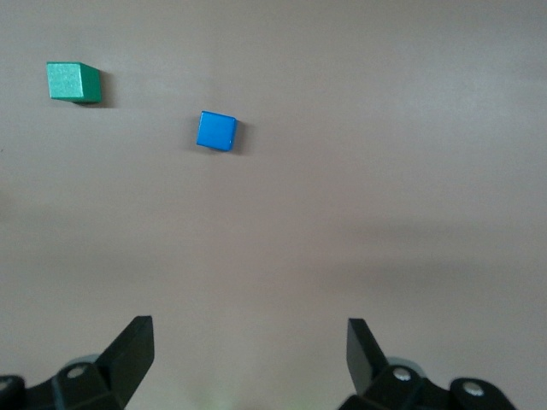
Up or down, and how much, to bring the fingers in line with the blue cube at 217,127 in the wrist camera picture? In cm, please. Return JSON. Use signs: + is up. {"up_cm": 13.6}
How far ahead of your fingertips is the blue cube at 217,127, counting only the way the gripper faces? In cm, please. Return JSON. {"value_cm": 33.6}
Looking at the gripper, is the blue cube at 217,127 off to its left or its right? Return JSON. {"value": "left"}
